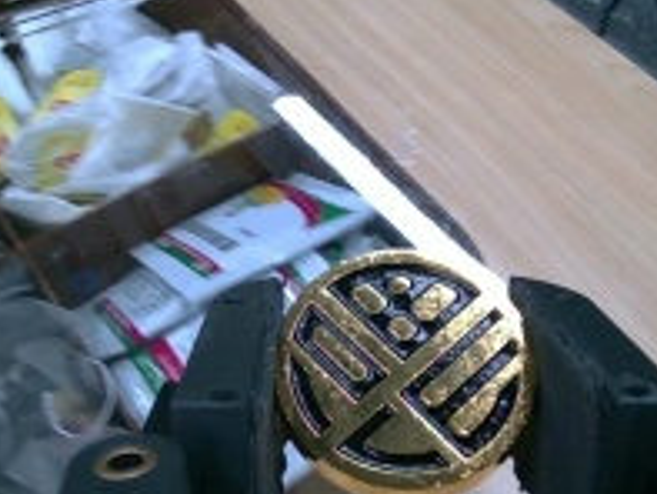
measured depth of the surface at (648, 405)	2.6 inches
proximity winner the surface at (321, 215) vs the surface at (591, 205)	The surface at (321, 215)
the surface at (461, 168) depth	14.0 inches
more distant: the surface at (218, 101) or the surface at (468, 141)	The surface at (468, 141)
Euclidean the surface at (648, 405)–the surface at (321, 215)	8.2 inches
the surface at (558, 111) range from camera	15.0 inches
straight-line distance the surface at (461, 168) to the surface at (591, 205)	2.5 inches
